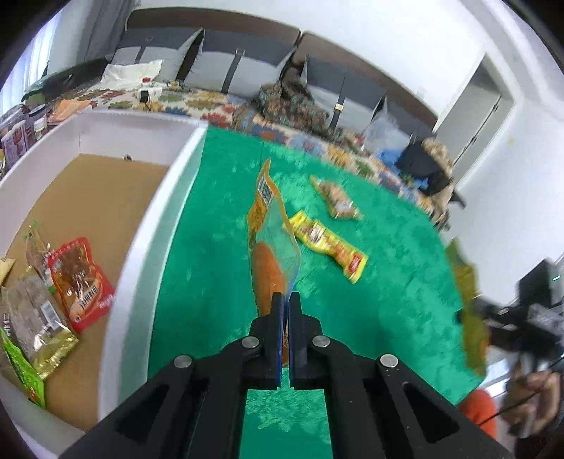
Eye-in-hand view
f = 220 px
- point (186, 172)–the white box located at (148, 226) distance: 0.13 m
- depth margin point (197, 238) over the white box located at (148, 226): 0.13 m
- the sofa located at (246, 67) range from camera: 0.91 m
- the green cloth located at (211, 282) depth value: 0.27 m
